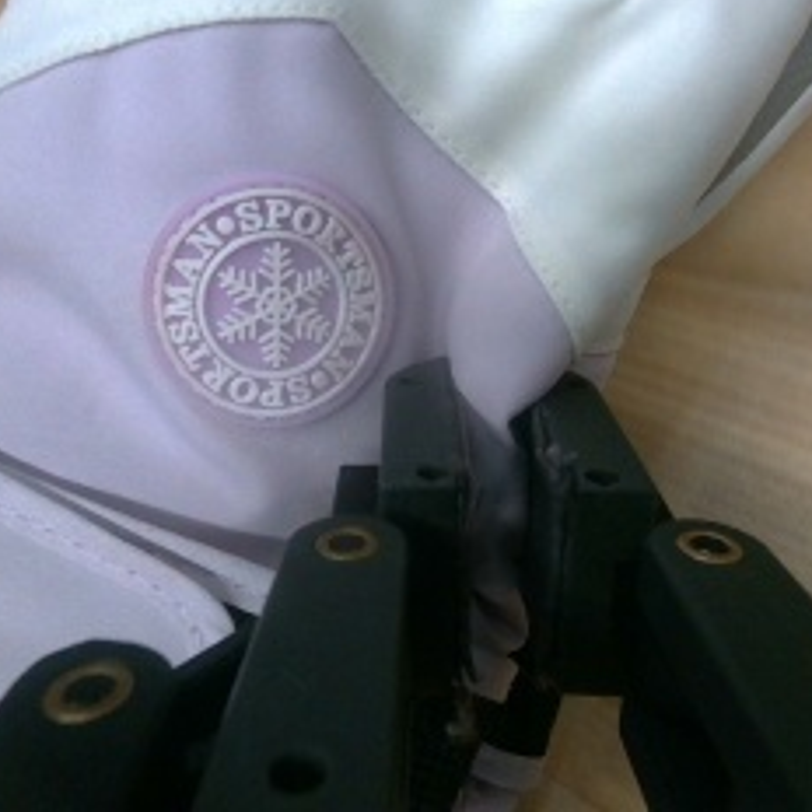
(1) teleop here, will the round snowflake badge fit between the pads at 6 cm open? Reply YES or NO.
Solution: YES
